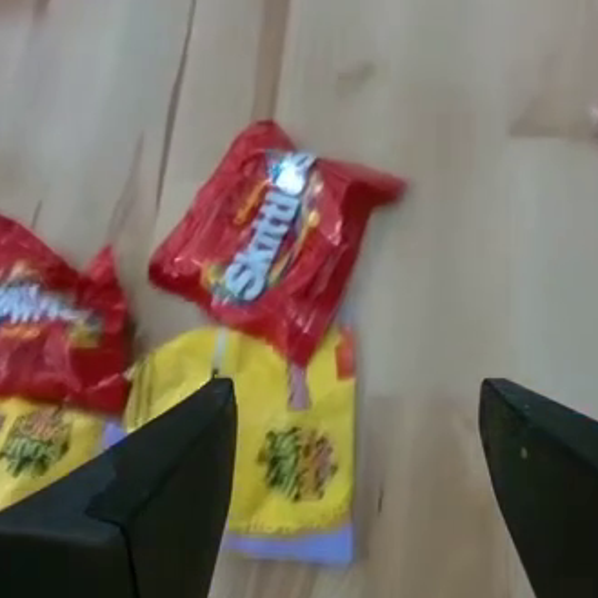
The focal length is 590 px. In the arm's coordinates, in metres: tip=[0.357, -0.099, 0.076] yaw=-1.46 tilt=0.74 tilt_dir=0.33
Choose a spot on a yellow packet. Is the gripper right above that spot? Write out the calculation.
Yellow packet: pixel (286, 458)
Spot straight below the gripper: (390, 453)
Offset right in the picture ≈ -0.031 m
Offset up in the picture ≈ -0.002 m
Picture right, in the arm's axes = (cos(yaw), sin(yaw)) = (cos(-1.46), sin(-1.46)) = (0.111, -0.994)
Picture up, in the arm's axes = (-sin(yaw), cos(yaw)) = (0.994, 0.111)
Move = offset right · picture right + offset up · picture up = -0.031 · (0.111, -0.994) + (-0.002) · (0.994, 0.111) = (-0.005, 0.031) m
Target = tip + move = (0.357, -0.099) + (-0.005, 0.031) = (0.352, -0.068) m
Length of the move = √((-0.005)² + 0.031²) = 0.031 m
Lined up (within 0.02 m)? 0.031 ≥ 0.02, so no
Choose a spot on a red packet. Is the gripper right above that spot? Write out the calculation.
Red packet: pixel (268, 240)
Spot straight below the gripper: (390, 453)
Offset right in the picture ≈ -0.037 m
Offset up in the picture ≈ 0.072 m
Picture right, in the arm's axes = (cos(yaw), sin(yaw)) = (cos(-1.46), sin(-1.46)) = (0.111, -0.994)
Picture up, in the arm's axes = (-sin(yaw), cos(yaw)) = (0.994, 0.111)
Move = offset right · picture right + offset up · picture up = -0.037 · (0.111, -0.994) + 0.072 · (0.994, 0.111) = (0.067, 0.045) m
Target = tip + move = (0.357, -0.099) + (0.067, 0.045) = (0.424, -0.054) m
Length of the move = √(0.067² + 0.045²) = 0.081 m
Lined up (within 0.02 m)? 0.081 ≥ 0.02, so no
